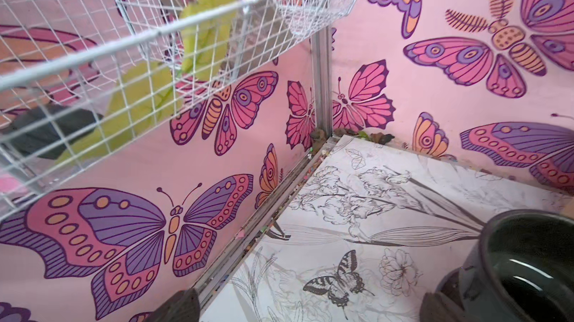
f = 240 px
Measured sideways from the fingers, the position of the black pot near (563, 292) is 18.2cm right.
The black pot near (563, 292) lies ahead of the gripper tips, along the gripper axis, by 5.3cm.
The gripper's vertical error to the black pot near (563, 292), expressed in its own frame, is 6.3cm down.
